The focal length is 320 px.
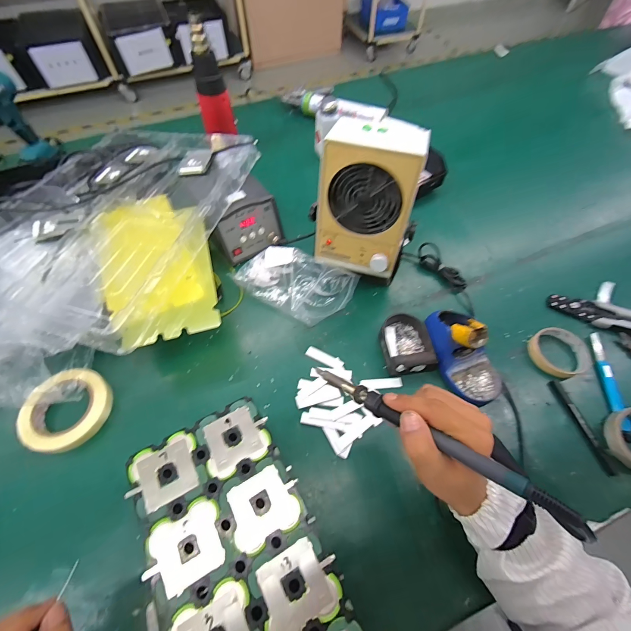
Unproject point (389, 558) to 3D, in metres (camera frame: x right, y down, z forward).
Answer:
(0.092, 0.302, 0.392)

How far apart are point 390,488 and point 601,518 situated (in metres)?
0.269

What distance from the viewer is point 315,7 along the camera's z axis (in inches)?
83.75

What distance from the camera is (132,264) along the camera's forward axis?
1.681 ft

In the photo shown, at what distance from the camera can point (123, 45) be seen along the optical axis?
6.191 ft

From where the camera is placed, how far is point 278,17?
2111mm

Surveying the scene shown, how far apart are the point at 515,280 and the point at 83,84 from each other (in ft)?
8.866

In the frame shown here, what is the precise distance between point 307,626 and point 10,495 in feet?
1.416

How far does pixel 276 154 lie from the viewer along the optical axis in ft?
2.731

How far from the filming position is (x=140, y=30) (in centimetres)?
192.7

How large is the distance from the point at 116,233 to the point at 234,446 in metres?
0.435

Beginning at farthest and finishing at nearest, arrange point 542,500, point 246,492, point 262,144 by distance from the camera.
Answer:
point 262,144, point 246,492, point 542,500

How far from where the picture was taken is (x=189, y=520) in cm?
29.3

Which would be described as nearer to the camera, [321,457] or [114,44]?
[321,457]

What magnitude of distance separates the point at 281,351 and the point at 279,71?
2.606 meters

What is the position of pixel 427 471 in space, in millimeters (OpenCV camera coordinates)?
(92, 128, 260)

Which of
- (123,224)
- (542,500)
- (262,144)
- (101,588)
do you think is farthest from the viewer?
(262,144)

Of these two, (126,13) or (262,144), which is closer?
(262,144)

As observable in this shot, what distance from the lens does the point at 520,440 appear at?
45.6 cm

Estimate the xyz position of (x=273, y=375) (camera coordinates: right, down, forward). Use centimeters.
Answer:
(-6.7, 9.7, 51.2)

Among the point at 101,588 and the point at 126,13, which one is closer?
the point at 101,588

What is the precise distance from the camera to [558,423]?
47.4 centimetres

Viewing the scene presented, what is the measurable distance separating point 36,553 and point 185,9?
9.315ft
